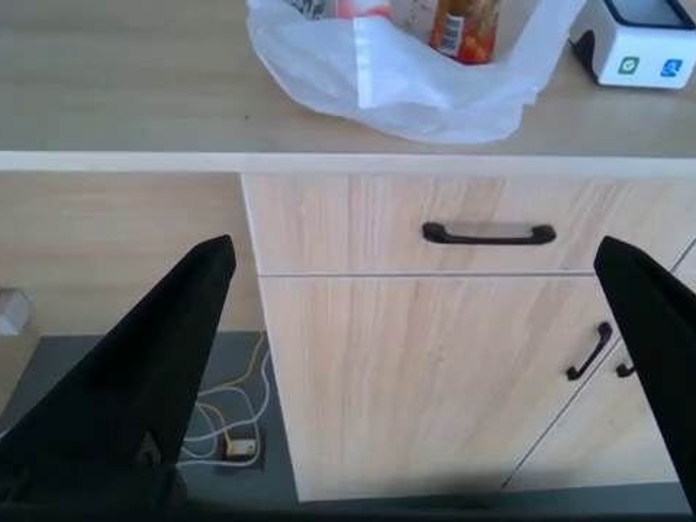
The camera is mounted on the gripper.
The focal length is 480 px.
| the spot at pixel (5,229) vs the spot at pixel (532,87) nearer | the spot at pixel (532,87) |
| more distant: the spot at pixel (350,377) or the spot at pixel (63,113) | the spot at pixel (350,377) |
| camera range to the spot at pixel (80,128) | 41.0 cm |
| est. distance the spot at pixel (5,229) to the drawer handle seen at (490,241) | 104.8 cm |
